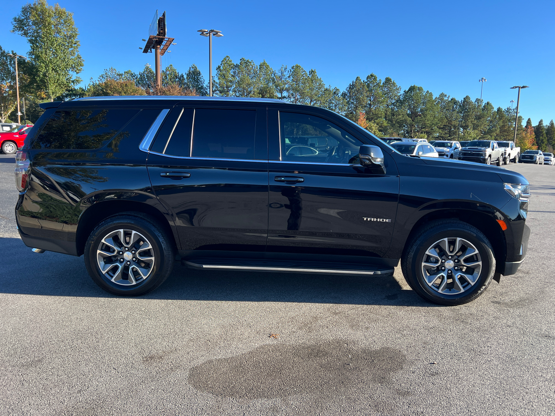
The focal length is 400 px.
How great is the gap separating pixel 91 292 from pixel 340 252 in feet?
8.65

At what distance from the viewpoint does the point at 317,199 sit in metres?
3.80

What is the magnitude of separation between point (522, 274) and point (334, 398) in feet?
12.2

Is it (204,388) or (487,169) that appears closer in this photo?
(204,388)

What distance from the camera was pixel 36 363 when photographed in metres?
2.85

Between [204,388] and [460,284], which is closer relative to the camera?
[204,388]

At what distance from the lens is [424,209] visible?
3.83 meters

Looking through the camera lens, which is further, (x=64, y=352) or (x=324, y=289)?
(x=324, y=289)

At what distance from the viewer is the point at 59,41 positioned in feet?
144

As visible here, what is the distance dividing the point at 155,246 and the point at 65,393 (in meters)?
1.65

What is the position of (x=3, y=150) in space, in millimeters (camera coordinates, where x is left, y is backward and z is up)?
(17030, -24828, 3553)

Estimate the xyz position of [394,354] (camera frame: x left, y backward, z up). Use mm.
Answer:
(-897, -3064, -1124)

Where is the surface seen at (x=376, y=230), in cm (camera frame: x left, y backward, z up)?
(-95, -384, -22)

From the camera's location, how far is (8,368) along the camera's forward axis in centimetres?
278

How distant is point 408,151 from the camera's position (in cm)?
1817

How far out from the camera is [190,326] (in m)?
3.46

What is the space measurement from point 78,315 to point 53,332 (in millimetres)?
331

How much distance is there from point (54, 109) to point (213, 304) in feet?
8.41

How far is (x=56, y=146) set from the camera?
4.04 m

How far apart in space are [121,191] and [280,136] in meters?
1.66

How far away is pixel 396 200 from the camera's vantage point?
3799mm
